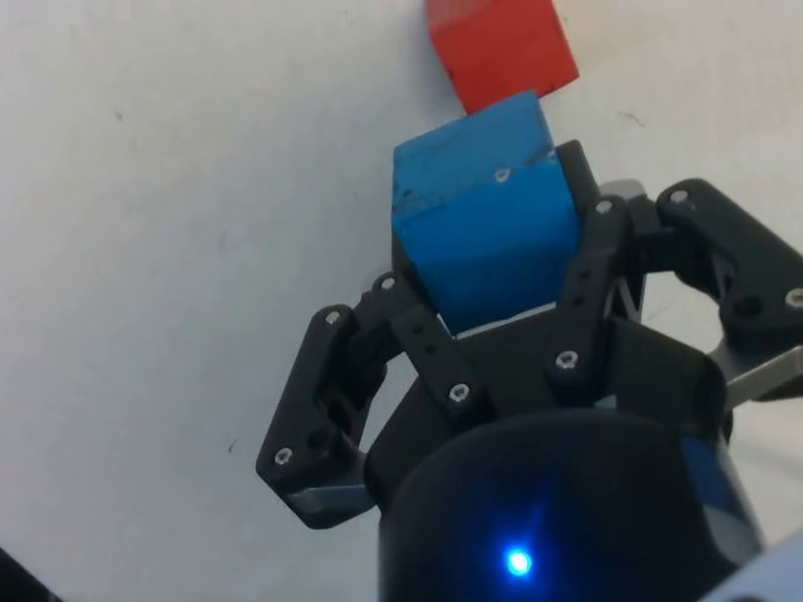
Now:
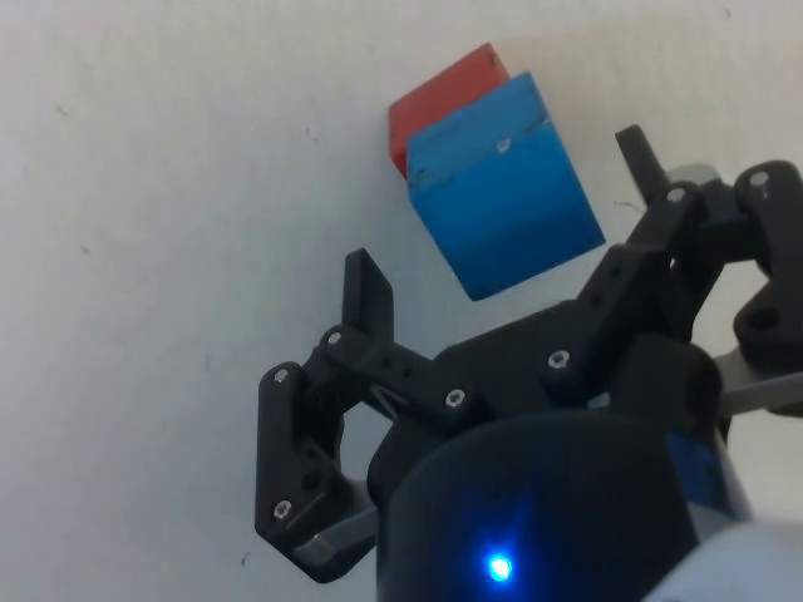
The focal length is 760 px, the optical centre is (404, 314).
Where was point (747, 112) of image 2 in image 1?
[744, 36]
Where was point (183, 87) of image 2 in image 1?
out of view
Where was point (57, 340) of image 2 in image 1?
[79, 206]
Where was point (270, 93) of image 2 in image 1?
out of view
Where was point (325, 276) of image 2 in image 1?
[343, 163]
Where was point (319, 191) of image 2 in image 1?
[348, 76]
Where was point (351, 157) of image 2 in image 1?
[382, 44]
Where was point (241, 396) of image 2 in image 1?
[249, 279]
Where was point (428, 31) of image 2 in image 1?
out of view
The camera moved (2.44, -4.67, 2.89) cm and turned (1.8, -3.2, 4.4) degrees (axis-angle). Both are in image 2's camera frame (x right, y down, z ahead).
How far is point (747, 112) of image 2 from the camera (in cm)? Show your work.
Match in image 1: (744, 36)
Lens distortion: small
Corrected for the turn = (744, 36) rotated by (-1.8, 3.2, -4.4) degrees = (770, 29)
Shift in y = 29 - 112 = -83 px
Pixels from centre = 29 - 314 = -285 px
Depth = (focal length × move down - pixels from centre × move ahead) / shift = (760 × (-4.67) - (-285) × 2.89) / (-83) = (-3549.2 - (-823.65)) / (-83) = -2725.55 / (-83) = 32.8 cm
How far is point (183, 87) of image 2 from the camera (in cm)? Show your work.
Match in image 1: out of view, so can't triangulate
Estimated depth ≈ 32.1 cm
